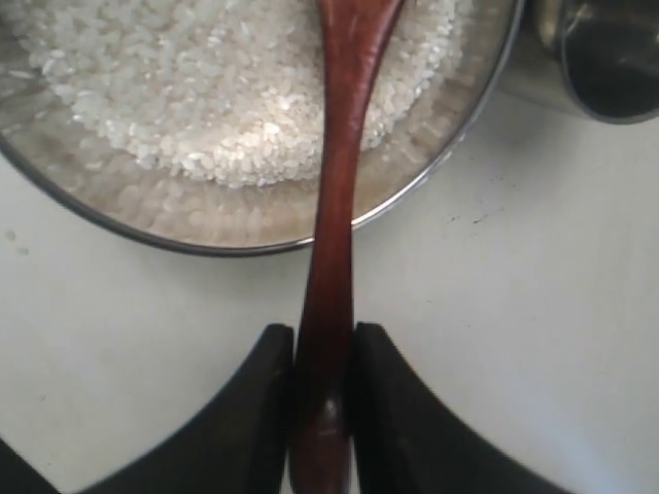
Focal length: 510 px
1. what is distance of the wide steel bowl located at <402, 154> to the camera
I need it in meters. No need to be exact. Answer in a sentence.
The wide steel bowl located at <402, 154> lies at roughly 0.16 meters from the camera.
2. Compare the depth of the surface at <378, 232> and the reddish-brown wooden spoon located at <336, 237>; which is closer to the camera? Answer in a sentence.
For the surface at <378, 232> versus the reddish-brown wooden spoon located at <336, 237>, closer to the camera is the reddish-brown wooden spoon located at <336, 237>.
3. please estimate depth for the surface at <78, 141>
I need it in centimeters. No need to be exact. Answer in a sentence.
The distance between the lens and the surface at <78, 141> is 14 centimeters.
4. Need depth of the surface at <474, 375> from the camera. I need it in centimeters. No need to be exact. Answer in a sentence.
Along the camera's viewing axis, the surface at <474, 375> is 32 centimeters out.
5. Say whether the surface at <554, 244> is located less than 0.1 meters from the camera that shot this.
no
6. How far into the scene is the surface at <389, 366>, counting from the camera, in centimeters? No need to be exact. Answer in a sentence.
The z-distance from the camera to the surface at <389, 366> is 9 centimeters.
